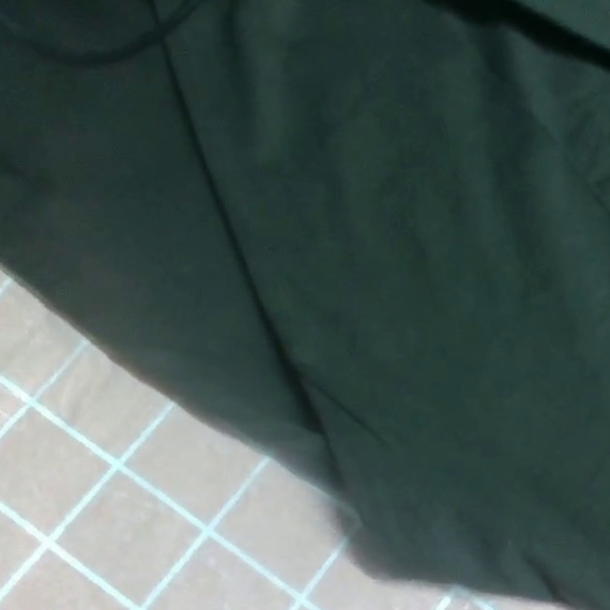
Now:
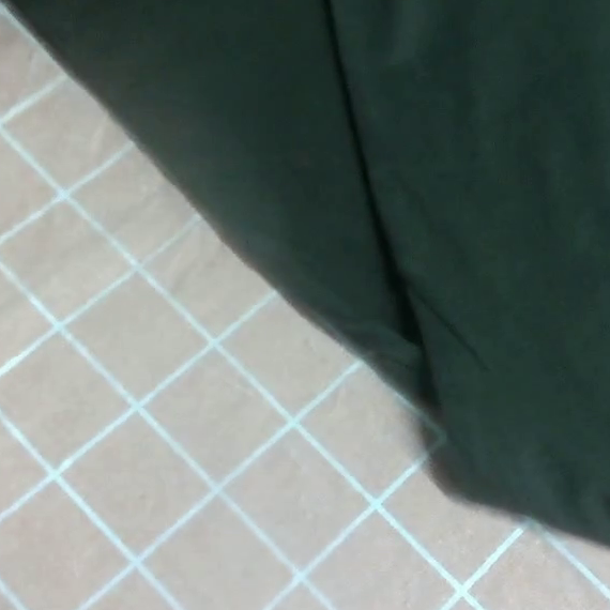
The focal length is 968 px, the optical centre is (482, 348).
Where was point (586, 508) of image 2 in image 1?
[507, 567]
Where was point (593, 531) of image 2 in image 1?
[517, 586]
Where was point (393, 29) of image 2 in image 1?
[254, 126]
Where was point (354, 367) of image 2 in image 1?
[262, 465]
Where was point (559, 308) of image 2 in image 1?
[453, 373]
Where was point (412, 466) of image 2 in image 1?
[332, 553]
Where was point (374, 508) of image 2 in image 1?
[299, 603]
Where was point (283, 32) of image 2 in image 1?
[145, 146]
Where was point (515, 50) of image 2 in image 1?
[376, 129]
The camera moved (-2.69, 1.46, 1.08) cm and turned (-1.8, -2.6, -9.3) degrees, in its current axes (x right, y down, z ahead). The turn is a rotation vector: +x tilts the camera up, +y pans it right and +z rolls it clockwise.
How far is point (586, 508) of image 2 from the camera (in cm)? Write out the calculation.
In image 1: (507, 567)
Lens distortion: small
With the camera's turn undone = (507, 567) rotated by (1.8, 2.6, 9.3) degrees = (517, 540)
Parallax in x = 517 - 586 = -69 px
Pixels from centre = 517 - 482 = 35 px
Depth = (focal length * move right - pixels from centre * move ahead) / parallax = (968 * (-2.69) - 35 * 1.08) / (-69) = (-2603.92 - 37.8) / (-69) = -2641.72 / (-69) = 38.3 cm
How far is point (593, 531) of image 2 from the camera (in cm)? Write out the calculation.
In image 1: (517, 586)
Lens distortion: small
With the camera's turn undone = (517, 586) rotated by (1.8, 2.6, 9.3) degrees = (524, 561)
Parallax in x = 524 - 593 = -69 px
Pixels from centre = 524 - 482 = 42 px
Depth = (focal length * move right - pixels from centre * move ahead) / parallax = (968 * (-2.69) - 42 * 1.08) / (-69) = (-2603.92 - 45.36) / (-69) = -2649.28 / (-69) = 38.4 cm
